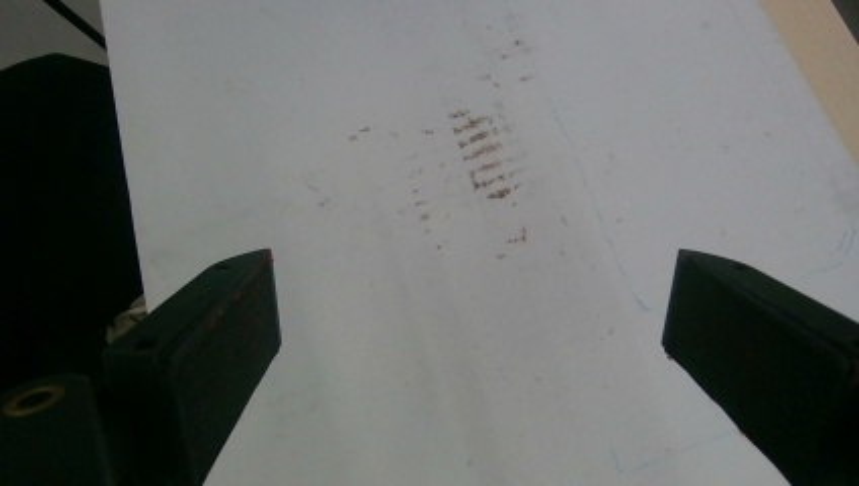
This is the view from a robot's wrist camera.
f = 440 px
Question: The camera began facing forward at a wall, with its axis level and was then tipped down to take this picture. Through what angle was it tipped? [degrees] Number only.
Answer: 75

